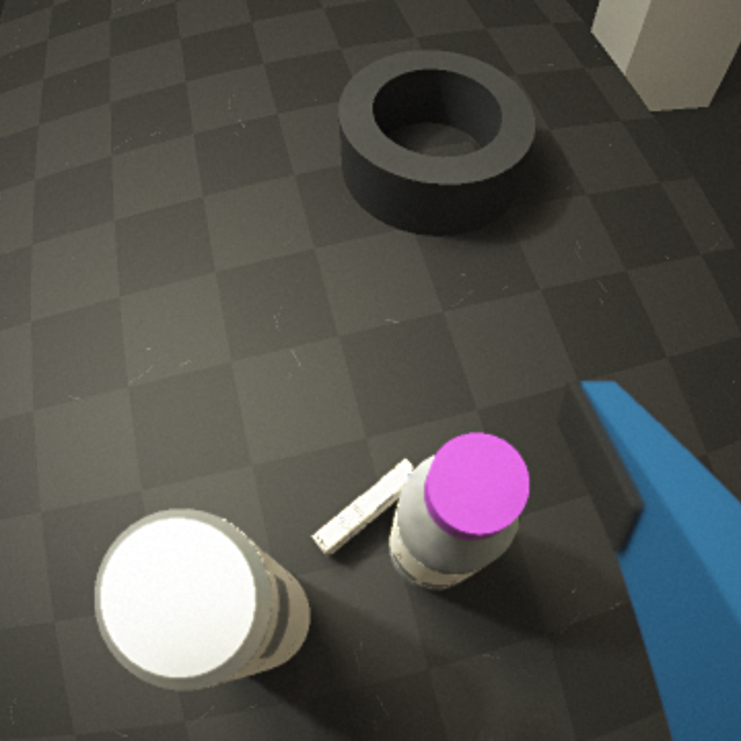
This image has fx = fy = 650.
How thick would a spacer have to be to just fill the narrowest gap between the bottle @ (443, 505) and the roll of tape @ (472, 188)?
6.2 inches
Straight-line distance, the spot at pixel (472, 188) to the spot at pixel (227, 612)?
10.0 inches
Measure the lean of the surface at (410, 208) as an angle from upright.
0 deg
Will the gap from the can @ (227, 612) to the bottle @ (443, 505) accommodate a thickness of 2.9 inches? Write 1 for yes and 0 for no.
0
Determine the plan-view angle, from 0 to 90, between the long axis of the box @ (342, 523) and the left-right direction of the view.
41 deg
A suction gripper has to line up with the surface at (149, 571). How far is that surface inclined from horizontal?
0 deg
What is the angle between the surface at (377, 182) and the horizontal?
90 deg
